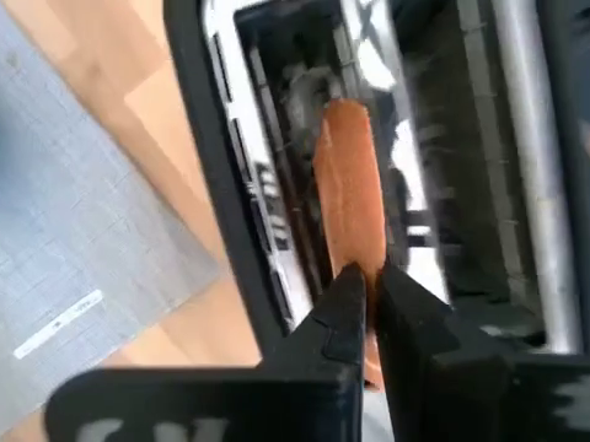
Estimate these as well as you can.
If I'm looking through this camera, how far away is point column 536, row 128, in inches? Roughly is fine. 5 in.
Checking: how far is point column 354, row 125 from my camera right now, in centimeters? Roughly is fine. 11 cm.
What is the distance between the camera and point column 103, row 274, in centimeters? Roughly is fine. 34 cm.
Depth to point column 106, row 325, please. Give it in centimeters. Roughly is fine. 35 cm.
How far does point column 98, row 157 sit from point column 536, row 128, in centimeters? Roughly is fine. 31 cm.
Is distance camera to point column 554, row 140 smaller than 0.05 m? No.
